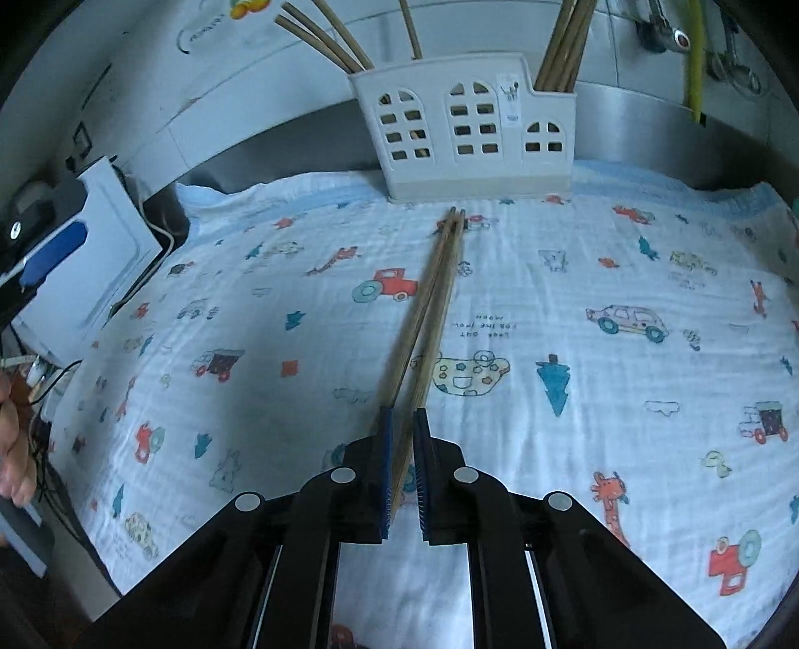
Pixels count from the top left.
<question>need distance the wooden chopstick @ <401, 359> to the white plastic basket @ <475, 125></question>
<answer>about 20.5 centimetres</answer>
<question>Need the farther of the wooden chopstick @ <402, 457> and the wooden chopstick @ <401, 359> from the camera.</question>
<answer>the wooden chopstick @ <401, 359></answer>
